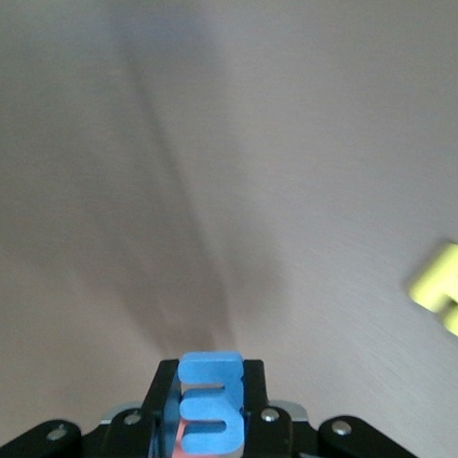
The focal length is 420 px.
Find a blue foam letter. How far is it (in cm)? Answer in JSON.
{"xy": [212, 401], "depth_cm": 14.0}
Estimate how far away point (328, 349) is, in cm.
19.2
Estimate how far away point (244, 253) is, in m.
0.189
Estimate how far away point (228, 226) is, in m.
0.188
